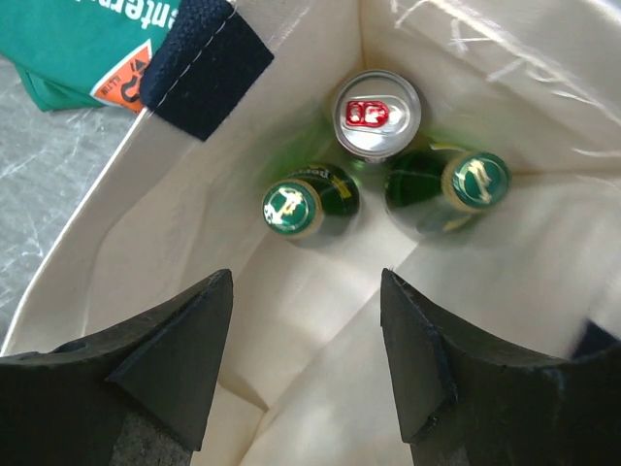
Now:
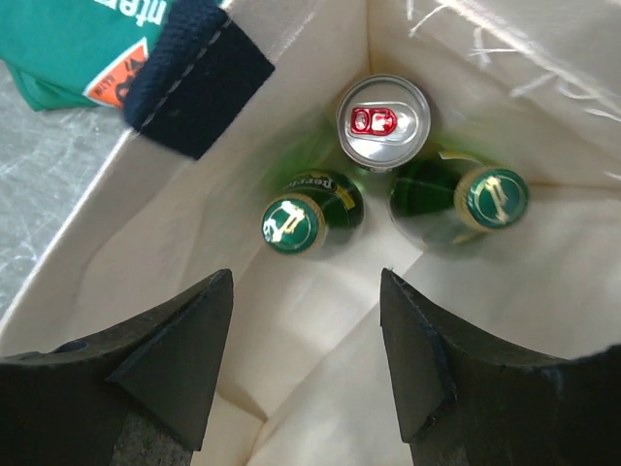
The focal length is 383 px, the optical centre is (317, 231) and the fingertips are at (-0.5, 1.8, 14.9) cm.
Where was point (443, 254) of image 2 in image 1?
[437, 245]
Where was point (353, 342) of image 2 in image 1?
[350, 331]
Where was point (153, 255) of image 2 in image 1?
[161, 236]
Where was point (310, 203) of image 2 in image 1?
[308, 187]
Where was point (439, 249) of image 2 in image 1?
[432, 240]
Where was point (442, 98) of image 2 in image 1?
[431, 91]
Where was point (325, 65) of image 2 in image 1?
[320, 58]
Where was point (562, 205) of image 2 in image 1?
[542, 189]
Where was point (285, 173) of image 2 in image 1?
[285, 167]
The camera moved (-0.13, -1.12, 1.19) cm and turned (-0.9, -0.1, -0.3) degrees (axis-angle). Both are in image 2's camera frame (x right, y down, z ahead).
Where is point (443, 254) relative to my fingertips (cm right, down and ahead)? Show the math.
In image 1: (437, 245)
Lens distortion: small
Corrected for the turn = (437, 245) rotated by (0.9, 0.1, 0.3) degrees = (438, 240)
Shift in y = 240 - 254 = -14 px
Pixels from centre = 240 - 231 = 9 px
Depth = (focal length · move down - pixels from centre · move ahead) / shift = (383 · (-1.12) - 9 · 1.19) / (-14) = (-428.96 - 10.71) / (-14) = -439.67 / (-14) = 31.4 cm
Right of the camera = (x - centre x) · depth / focal length = (443 - 317) · 31.4 / 383 = 10.3 cm
Down from the camera = (y - centre y) · depth / focal length = (254 - 231) · 31.4 / 383 = 1.9 cm
Offset = (right, down, depth) - fingertips = (10.3, 1.9, 31.4) - (-0.5, 1.8, 14.9) = (10.8, 0.1, 16.5) cm
Would the fingertips close on that exact spot? no
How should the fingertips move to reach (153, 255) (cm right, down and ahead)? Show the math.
In image 1: (161, 236)
Lens distortion: small
Corrected for the turn = (161, 236) rotated by (0.9, 0.1, 0.3) degrees = (162, 229)
Shift in y = 229 - 255 = -26 px
Pixels from centre = 229 - 231 = -2 px
Depth = (focal length · move down - pixels from centre · move ahead) / shift = (383 · (-1.12) - (-2) · 1.19) / (-26) = (-428.96 - (-2.38)) / (-26) = -426.58 / (-26) = 16.4 cm
Right of the camera = (x - centre x) · depth / focal length = (153 - 317) · 16.4 / 383 = -7.0 cm
Down from the camera = (y - centre y) · depth / focal length = (255 - 231) · 16.4 / 383 = 1.0 cm
Offset = (right, down, depth) - fingertips = (-7.0, 1.0, 16.4) - (-0.5, 1.8, 14.9) = (-6.5, -0.8, 1.5) cm
Would the fingertips close on that exact spot? no
